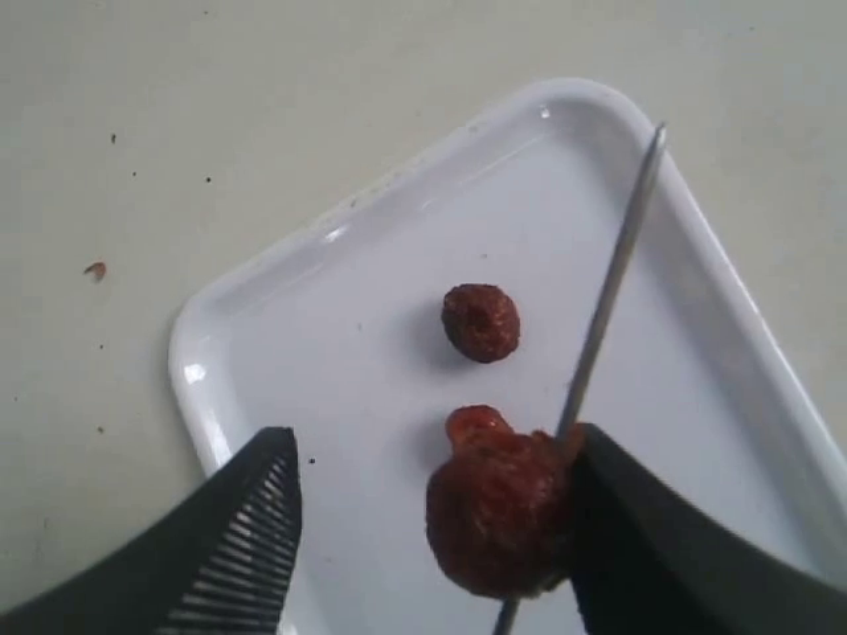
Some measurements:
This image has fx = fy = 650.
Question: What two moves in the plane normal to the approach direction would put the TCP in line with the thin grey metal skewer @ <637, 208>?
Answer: 2.6 inches right, 1.1 inches up.

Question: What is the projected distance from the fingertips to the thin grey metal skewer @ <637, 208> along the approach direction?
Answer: About 3.8 inches.

